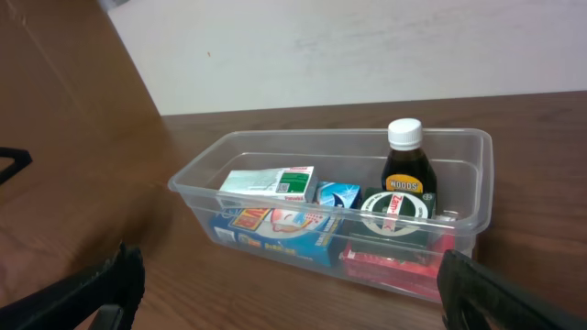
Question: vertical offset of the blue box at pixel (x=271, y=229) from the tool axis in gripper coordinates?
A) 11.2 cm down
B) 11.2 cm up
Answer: A) 11.2 cm down

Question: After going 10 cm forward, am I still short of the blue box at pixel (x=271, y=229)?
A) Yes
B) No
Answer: A) Yes

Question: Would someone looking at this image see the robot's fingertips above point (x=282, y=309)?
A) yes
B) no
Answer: A) yes

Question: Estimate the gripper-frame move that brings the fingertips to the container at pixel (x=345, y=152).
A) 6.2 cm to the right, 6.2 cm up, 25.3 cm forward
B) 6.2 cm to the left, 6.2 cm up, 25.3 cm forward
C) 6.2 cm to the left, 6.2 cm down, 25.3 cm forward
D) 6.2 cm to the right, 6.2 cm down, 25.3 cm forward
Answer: D) 6.2 cm to the right, 6.2 cm down, 25.3 cm forward

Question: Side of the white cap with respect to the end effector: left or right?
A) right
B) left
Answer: A) right

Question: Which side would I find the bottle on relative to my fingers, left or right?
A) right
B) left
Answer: A) right

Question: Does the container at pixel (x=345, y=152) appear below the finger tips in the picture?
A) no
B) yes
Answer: A) no

